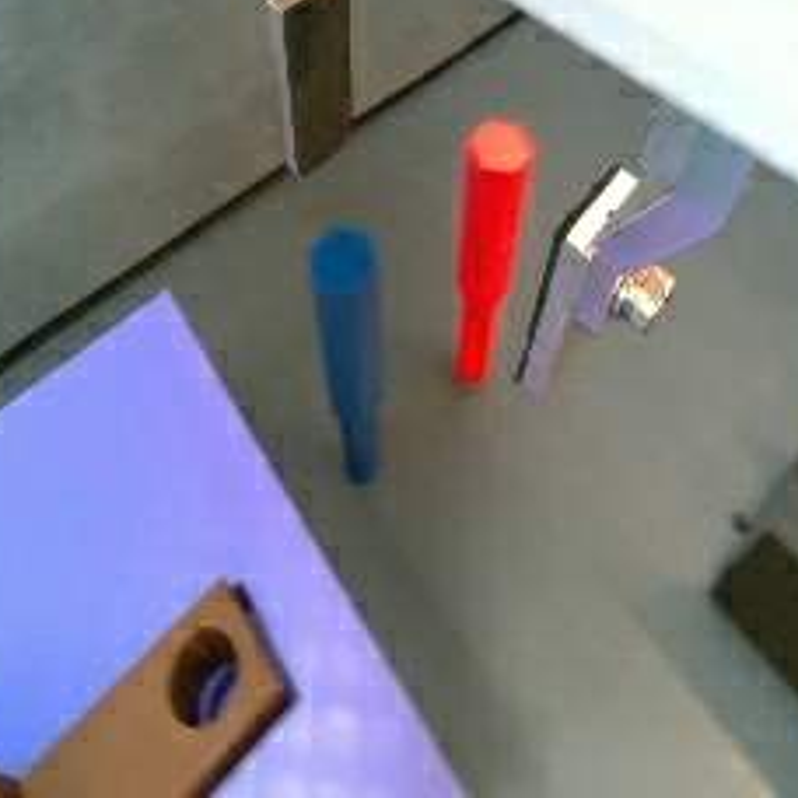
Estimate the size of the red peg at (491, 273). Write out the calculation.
True size: about 9.8 cm
Edge pixels: (484, 377), (502, 125)
Size in the image = sqrt((502 - 484)^2 + (377 - 125)^2) = 253 px
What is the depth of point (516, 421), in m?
0.256
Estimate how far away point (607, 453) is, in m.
0.247
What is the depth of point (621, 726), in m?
0.196
